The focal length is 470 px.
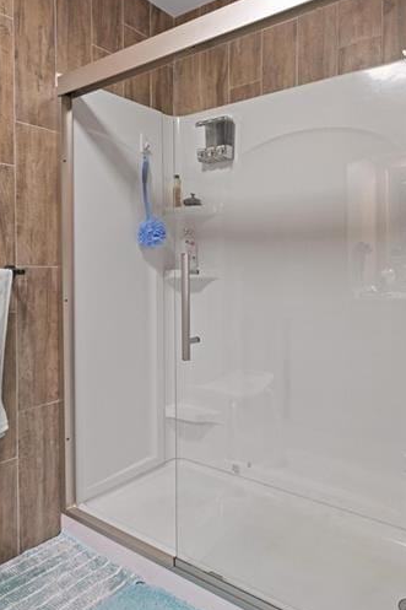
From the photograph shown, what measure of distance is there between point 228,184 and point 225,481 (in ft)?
4.15

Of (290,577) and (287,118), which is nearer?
(290,577)

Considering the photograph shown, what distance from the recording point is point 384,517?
1.80 meters

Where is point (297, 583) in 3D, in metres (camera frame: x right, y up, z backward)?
(0.29, -0.85, -1.50)

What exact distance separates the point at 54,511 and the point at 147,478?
423 millimetres

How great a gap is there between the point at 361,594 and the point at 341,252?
3.81 feet

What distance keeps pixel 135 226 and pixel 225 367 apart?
30.0 inches

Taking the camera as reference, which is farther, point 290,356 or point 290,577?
point 290,356

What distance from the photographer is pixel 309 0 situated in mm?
1190

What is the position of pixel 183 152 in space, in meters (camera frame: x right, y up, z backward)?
(-0.09, 0.69, -2.11)

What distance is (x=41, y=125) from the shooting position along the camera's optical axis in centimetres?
183

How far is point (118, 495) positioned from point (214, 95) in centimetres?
181

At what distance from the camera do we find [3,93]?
5.54ft

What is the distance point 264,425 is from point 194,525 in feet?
1.68

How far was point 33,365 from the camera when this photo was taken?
1.87 meters

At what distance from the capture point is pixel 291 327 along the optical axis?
2.02 m

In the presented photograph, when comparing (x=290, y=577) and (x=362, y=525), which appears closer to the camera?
(x=290, y=577)

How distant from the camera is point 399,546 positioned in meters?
1.67

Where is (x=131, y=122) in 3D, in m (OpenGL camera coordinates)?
(-0.32, 0.83, -2.12)

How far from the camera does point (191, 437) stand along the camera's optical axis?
211 centimetres

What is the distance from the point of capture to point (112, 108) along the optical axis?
6.70 ft
